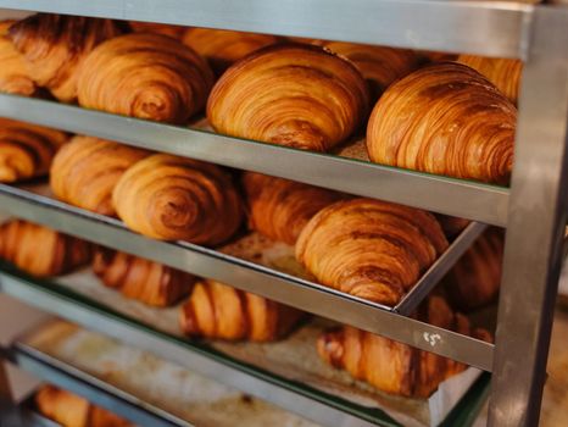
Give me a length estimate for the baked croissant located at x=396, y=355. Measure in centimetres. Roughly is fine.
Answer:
14 cm
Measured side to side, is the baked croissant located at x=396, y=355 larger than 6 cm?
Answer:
Yes
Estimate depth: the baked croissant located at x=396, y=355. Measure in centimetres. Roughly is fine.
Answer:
78 cm
